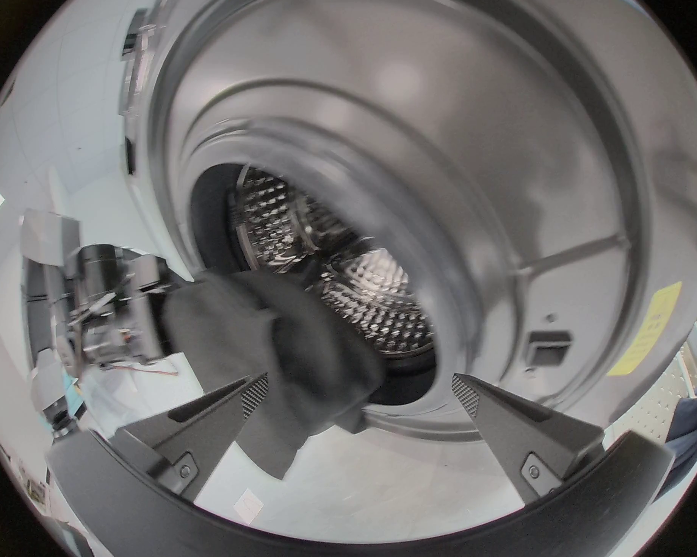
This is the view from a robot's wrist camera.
which one closer to camera, the surface at (421, 409) or the surface at (331, 244)?
Options: the surface at (421, 409) | the surface at (331, 244)
Answer: the surface at (421, 409)
Could you check if the surface at (448, 425) is closer to the camera than 0.09 m?
Options: No | Yes
Answer: No
how far away is the surface at (307, 269) from the camera in this shot
Options: 0.094 m | 0.478 m | 0.278 m | 0.161 m
Answer: 0.478 m
